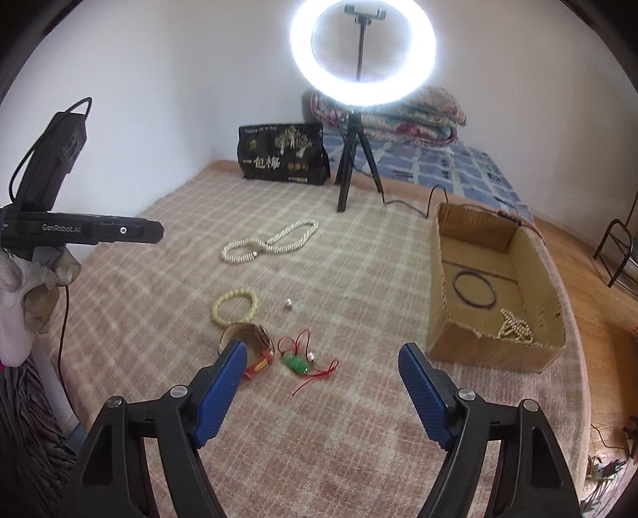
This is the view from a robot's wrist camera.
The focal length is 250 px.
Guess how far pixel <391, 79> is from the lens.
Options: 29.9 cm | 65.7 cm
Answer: 29.9 cm
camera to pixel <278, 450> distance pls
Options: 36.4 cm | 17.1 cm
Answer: 17.1 cm
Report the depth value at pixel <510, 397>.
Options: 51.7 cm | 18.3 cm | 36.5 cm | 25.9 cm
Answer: 18.3 cm
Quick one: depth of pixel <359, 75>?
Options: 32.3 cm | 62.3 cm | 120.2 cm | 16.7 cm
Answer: 32.3 cm
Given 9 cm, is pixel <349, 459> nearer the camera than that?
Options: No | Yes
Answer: No
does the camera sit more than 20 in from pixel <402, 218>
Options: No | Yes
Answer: No
